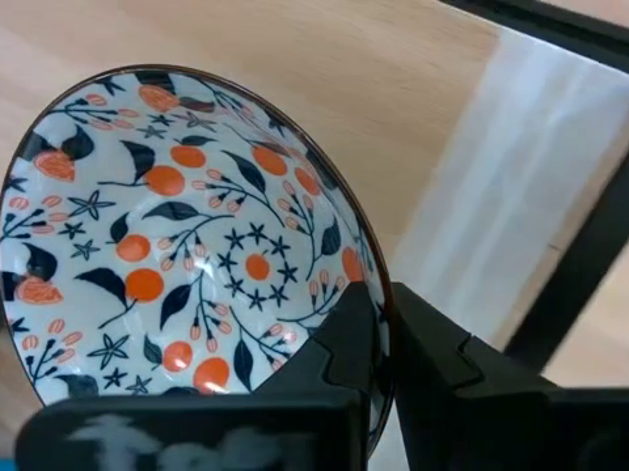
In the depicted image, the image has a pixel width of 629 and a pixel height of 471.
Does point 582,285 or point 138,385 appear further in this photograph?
point 138,385

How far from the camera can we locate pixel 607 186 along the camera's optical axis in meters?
0.09

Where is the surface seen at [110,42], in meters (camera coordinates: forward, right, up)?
(0.185, -0.086, 0.082)

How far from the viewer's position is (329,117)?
0.500ft

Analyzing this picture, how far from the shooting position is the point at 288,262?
0.14 metres

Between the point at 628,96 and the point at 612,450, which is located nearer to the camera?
the point at 612,450

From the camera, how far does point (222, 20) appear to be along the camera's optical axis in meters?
0.16

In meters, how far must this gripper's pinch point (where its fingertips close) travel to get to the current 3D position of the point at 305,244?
0.03

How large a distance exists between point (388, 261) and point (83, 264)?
0.346 ft

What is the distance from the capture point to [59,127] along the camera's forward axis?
133 millimetres

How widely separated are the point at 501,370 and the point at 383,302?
0.117 feet

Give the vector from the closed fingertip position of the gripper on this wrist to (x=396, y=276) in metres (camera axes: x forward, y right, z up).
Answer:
(0.044, 0.011, 0.003)

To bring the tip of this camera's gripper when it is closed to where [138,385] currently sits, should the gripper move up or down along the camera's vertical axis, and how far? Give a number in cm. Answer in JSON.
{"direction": "down", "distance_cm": 3.2}

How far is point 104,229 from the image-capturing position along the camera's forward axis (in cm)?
14.9

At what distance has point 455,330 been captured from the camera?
76mm

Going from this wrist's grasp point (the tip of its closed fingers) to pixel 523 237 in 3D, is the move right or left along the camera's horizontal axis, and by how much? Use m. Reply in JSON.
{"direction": "right", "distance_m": 0.049}

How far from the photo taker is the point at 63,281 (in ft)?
0.49

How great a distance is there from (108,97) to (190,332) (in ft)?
0.26

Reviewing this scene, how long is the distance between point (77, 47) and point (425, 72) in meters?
0.15

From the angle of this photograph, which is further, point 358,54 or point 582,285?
point 358,54

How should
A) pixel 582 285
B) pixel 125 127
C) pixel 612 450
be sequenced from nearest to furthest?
pixel 612 450
pixel 582 285
pixel 125 127

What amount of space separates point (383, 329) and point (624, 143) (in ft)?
0.30

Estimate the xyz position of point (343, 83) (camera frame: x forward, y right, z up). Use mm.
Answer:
(148, 11, 53)

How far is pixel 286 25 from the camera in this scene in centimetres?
15.3

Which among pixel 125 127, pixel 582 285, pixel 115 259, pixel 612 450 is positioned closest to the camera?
pixel 612 450

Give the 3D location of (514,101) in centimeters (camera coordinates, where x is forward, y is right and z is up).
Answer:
(12.8, 6.3, 4.2)

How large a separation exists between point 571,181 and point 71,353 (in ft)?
0.56
